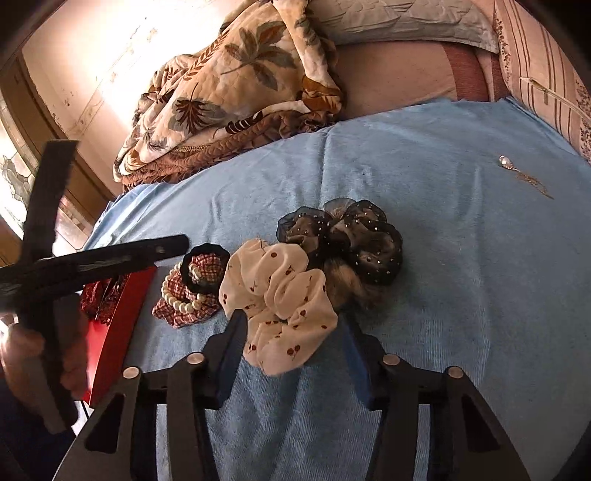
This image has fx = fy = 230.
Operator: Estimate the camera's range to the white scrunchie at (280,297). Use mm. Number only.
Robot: 129
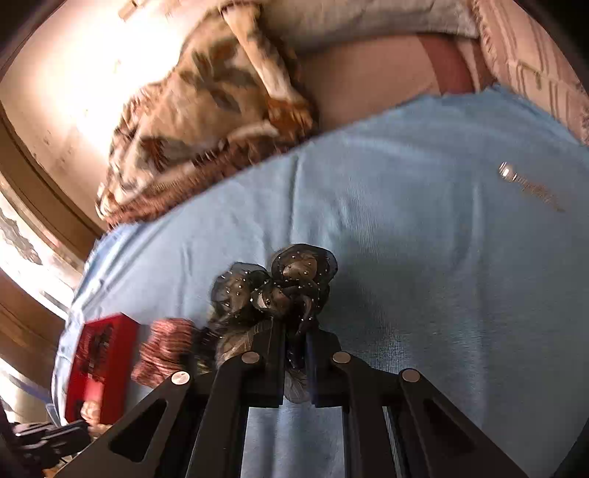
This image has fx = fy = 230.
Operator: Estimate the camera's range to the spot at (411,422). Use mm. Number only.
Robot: 46
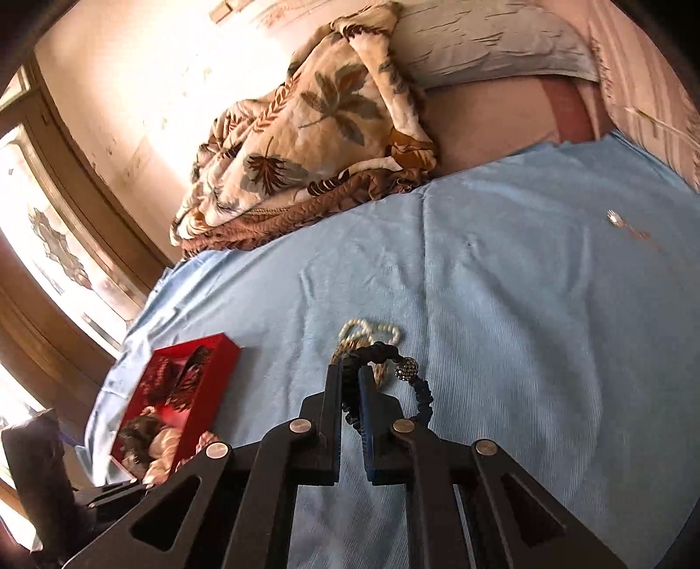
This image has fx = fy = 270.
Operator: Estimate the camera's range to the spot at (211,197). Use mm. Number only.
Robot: 549
